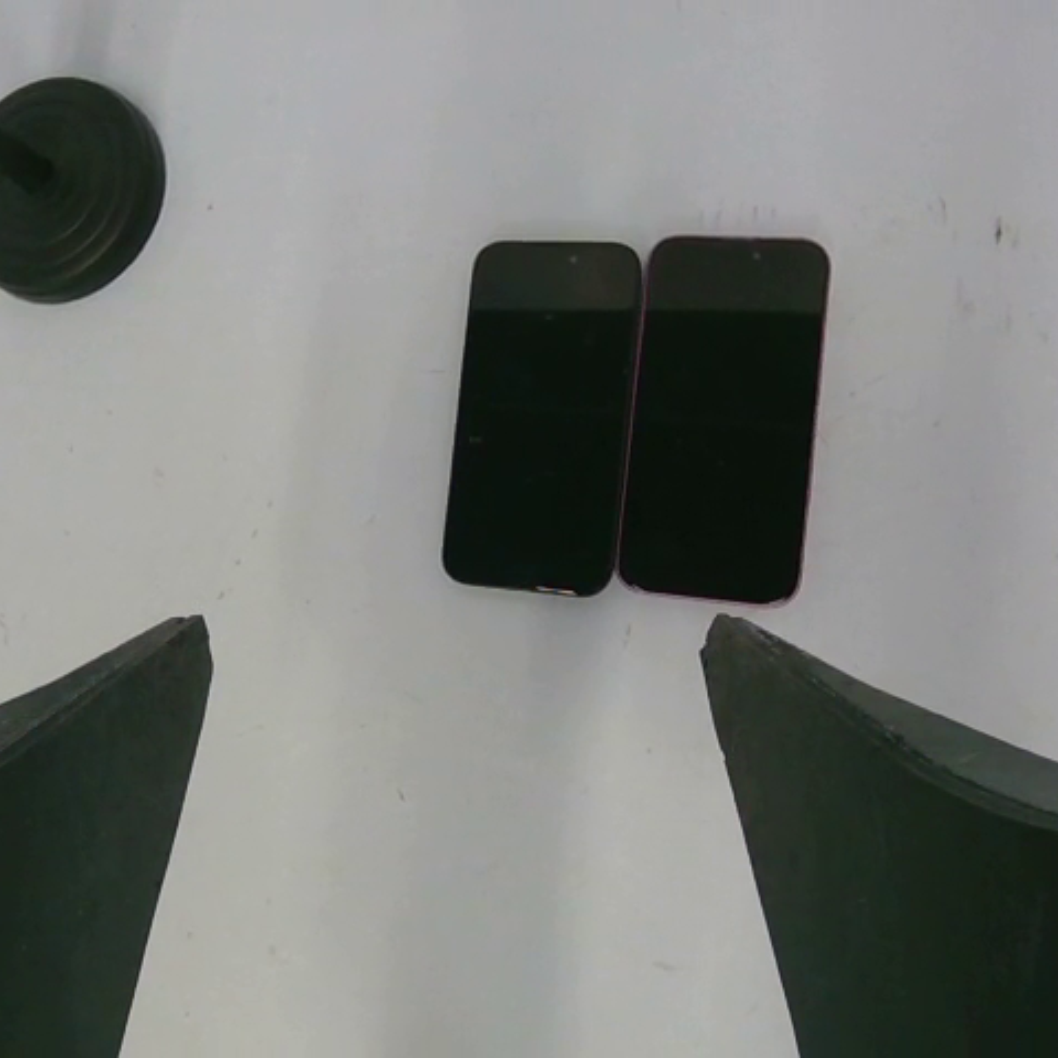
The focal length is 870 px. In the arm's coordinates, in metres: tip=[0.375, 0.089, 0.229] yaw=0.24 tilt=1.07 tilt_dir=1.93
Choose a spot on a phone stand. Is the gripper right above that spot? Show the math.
Phone stand: at (62, 177)
Spot straight below the gripper: (579, 658)
Error right in the image ≈ -0.236 m
Error up in the image ≈ 0.231 m
Image right, in the arm's axes = (cos(yaw), sin(yaw)) = (cos(0.24), sin(0.24)) = (0.971, 0.238)
Image up, in the arm's axes = (-sin(yaw), cos(yaw)) = (-0.238, 0.971)
Move = error right × image right + error up × image up = -0.236 × (0.971, 0.238) + 0.231 × (-0.238, 0.971) = (-0.284, 0.168) m
New position = tip + move = (0.375, 0.089) + (-0.284, 0.168) = (0.091, 0.257) m
Distance to move = √((-0.284)² + 0.168²) = 0.330 m
Lined up (within 0.02 m)? 0.330 ≥ 0.02, so no
